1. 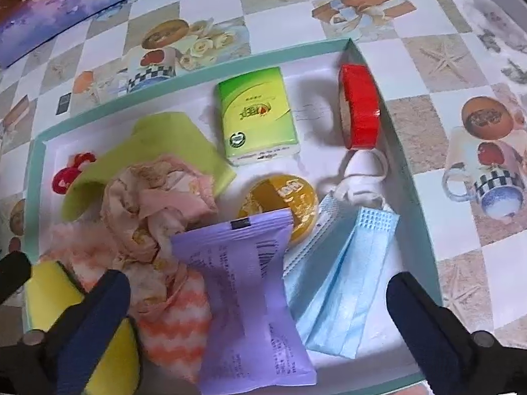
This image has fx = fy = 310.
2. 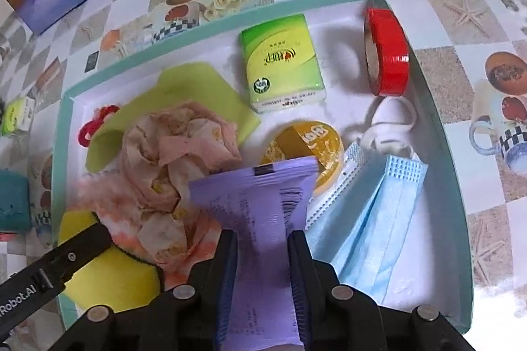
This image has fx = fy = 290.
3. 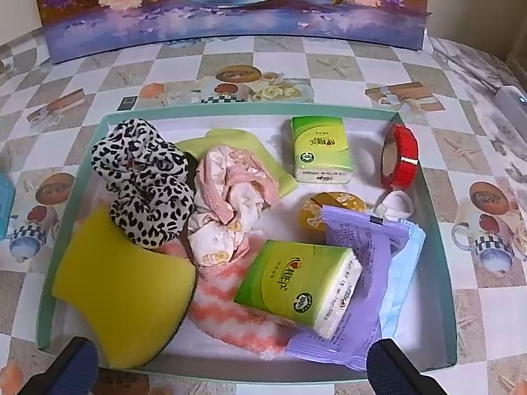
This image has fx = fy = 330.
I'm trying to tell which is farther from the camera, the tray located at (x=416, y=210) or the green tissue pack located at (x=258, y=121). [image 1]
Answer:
green tissue pack
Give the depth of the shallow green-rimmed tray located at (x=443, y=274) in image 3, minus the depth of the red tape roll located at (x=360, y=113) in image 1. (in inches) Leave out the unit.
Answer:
1.5
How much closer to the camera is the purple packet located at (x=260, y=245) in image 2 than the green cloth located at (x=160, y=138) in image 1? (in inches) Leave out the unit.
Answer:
4.3
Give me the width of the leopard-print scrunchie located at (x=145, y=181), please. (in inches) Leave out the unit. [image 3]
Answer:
2.1
